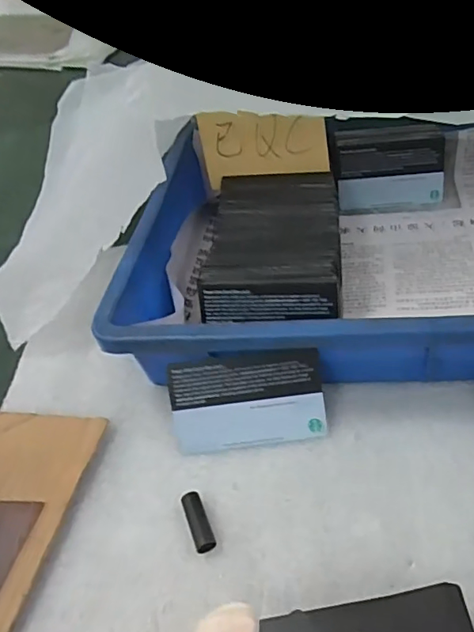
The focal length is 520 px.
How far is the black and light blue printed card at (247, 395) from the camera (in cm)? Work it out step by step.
Edges: (171, 412), (323, 392)
Real span: about 8.7 cm
Apparent span = sqrt((323 - 171)^2 + (412 - 392)^2) = 153 px
Distance = focal length * real span / apparent span = 520 * 8.7 / 153 = 29.6 cm
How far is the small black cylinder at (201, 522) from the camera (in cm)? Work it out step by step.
Edges: (188, 491), (208, 552)
Real span: about 3.3 cm
Apparent span = sqrt((208 - 188)^2 + (552 - 491)^2) = 64 px
Distance = focal length * real span / apparent span = 520 * 3.3 / 64 = 26.8 cm
